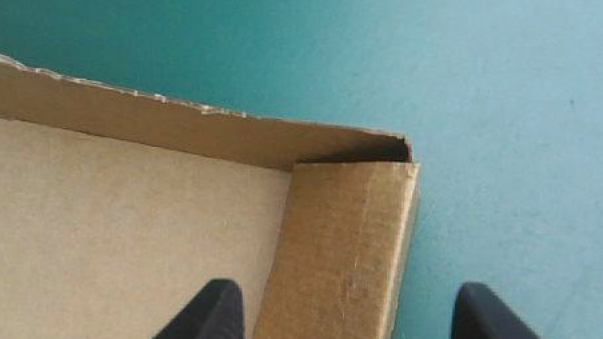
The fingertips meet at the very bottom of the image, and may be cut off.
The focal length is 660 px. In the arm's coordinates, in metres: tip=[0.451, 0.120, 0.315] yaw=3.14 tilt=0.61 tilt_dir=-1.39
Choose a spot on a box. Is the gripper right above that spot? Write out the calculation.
Box: at (115, 252)
Going straight down, the gripper lands at: (382, 321)
Offset right in the image ≈ -0.145 m
Offset up in the image ≈ 0.032 m
Image right, in the arm's axes = (cos(yaw), sin(yaw)) = (cos(3.14), sin(3.14)) = (-1.000, 0.002)
Image up, in the arm's axes = (-sin(yaw), cos(yaw)) = (-0.002, -1.000)
Move = offset right * image right + offset up * image up = -0.145 * (-1.000, 0.002) + 0.032 * (-0.002, -1.000) = (0.145, -0.032) m
Goal = tip + move = (0.451, 0.120) + (0.145, -0.032) = (0.596, 0.088) m
Length of the move = sqrt(0.145^2 + (-0.032)^2) = 0.148 m
Lined up (within 0.02 m)? 0.148 >= 0.02, so no
